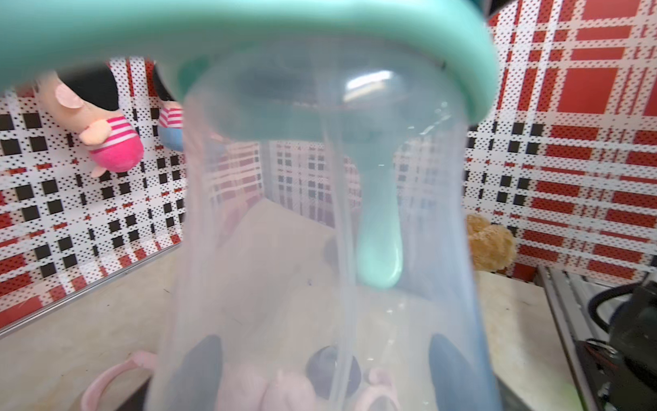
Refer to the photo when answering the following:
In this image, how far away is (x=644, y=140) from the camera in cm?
46.6

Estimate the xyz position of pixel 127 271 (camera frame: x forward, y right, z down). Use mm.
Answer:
(539, -400, 123)

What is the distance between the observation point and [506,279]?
1.831 ft

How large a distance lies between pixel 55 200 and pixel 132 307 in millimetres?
219

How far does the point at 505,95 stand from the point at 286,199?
1.977 feet

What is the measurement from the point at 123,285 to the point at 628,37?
3.092 feet

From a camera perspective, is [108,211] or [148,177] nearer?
[108,211]

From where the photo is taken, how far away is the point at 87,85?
1.208 ft

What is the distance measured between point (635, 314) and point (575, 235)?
337 mm

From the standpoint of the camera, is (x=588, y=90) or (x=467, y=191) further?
(x=467, y=191)

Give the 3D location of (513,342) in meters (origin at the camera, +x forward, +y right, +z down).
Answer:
(0.423, 0.276, 0.189)

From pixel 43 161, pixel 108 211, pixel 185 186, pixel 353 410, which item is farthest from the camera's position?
pixel 185 186

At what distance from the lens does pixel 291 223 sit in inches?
3.60

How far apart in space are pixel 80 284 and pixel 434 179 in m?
0.680

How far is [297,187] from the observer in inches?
3.51

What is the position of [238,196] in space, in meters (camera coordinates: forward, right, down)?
(0.097, -0.032, -0.003)

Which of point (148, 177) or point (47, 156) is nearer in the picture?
point (47, 156)

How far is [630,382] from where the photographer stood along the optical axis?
287mm

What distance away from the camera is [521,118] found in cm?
52.9

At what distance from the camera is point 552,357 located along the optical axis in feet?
1.325

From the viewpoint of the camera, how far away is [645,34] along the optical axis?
1.400 feet

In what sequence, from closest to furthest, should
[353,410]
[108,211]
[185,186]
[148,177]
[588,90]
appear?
1. [353,410]
2. [588,90]
3. [108,211]
4. [148,177]
5. [185,186]

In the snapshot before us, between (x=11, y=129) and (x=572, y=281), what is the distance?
0.997m
